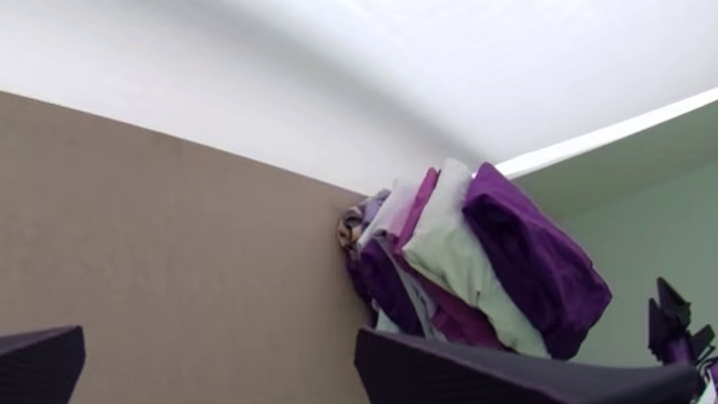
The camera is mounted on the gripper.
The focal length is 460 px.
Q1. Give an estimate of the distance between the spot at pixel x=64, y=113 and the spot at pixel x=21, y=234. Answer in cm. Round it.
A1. 14 cm

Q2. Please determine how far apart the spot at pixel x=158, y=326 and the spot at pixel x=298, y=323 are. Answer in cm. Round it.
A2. 21 cm

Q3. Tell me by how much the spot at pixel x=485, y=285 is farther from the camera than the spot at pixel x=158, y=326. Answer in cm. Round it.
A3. 20 cm

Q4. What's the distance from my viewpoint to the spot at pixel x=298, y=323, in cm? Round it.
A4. 57 cm

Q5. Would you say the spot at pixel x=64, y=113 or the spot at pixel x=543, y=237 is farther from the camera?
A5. the spot at pixel x=543, y=237

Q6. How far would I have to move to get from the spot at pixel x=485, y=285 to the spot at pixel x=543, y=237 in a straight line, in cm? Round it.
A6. 10 cm

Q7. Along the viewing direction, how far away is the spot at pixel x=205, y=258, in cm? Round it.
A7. 47 cm

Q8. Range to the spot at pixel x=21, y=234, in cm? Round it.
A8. 31 cm

